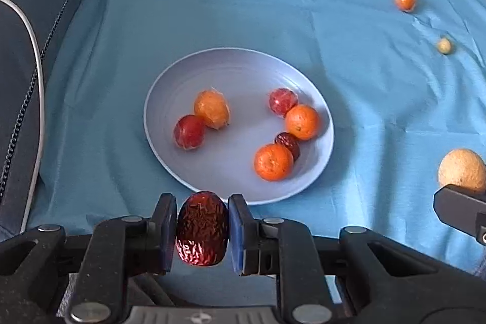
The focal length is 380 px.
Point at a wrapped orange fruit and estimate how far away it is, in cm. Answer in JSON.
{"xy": [213, 109], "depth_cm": 38.0}
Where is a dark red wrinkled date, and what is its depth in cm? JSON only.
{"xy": [201, 228], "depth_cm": 12.8}
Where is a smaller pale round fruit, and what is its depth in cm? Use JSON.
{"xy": [444, 45], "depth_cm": 50.2}
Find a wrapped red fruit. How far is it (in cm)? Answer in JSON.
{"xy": [284, 101], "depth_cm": 40.1}
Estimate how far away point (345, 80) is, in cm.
46.2
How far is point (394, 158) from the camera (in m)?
0.39
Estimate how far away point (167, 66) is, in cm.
44.9
